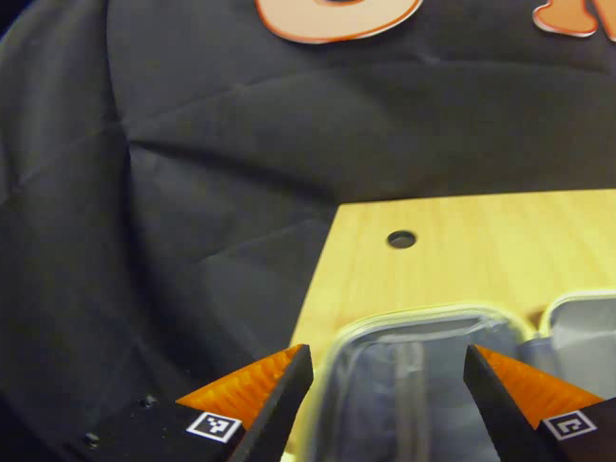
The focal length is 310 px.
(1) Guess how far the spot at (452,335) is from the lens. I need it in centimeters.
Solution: It's 28.7 cm away.
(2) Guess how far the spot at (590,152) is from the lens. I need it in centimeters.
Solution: It's 38.5 cm away.
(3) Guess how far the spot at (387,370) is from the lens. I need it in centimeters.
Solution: It's 29.0 cm away.
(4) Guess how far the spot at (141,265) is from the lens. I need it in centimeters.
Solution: It's 62.0 cm away.
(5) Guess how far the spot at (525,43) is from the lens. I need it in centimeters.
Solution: It's 29.8 cm away.
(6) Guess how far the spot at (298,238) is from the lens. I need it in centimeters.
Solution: It's 68.0 cm away.
